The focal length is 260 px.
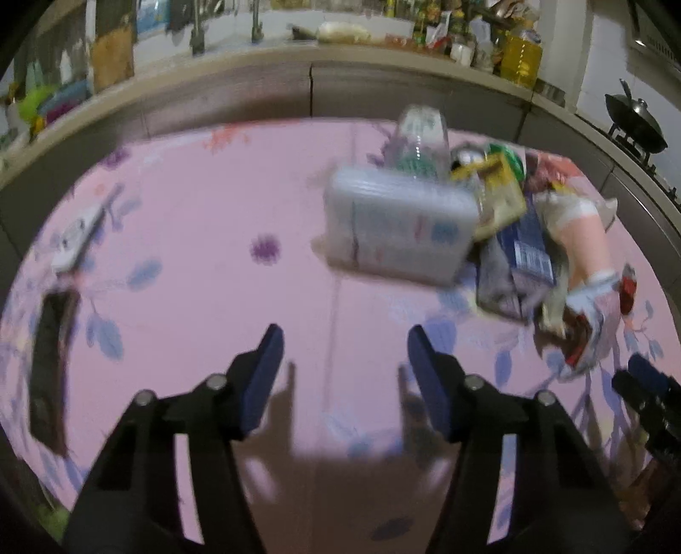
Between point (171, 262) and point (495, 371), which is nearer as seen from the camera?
point (495, 371)

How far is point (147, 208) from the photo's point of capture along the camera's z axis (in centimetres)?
24.1

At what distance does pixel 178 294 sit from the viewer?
0.573 ft

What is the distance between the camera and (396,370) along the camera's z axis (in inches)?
6.04

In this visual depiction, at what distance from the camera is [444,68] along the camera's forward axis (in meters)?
0.49

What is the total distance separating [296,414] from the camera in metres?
0.13

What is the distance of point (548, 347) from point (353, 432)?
6.70 inches

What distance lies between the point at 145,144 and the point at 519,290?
2.095 feet

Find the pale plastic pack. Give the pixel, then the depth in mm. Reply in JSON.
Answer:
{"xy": [400, 230], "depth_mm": 158}

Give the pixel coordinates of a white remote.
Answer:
(77, 239)

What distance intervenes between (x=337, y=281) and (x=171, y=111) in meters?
0.55

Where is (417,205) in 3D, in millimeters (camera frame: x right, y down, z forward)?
(43, -38, 145)

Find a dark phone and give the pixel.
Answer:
(51, 362)

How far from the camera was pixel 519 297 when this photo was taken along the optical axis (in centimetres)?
15.6

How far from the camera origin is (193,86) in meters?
0.38

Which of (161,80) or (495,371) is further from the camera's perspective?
(161,80)

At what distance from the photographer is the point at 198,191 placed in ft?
0.85

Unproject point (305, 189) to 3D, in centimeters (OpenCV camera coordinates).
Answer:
(-3.9, -8.5, 26.5)

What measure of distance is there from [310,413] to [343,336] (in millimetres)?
55

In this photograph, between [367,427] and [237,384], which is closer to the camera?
[237,384]
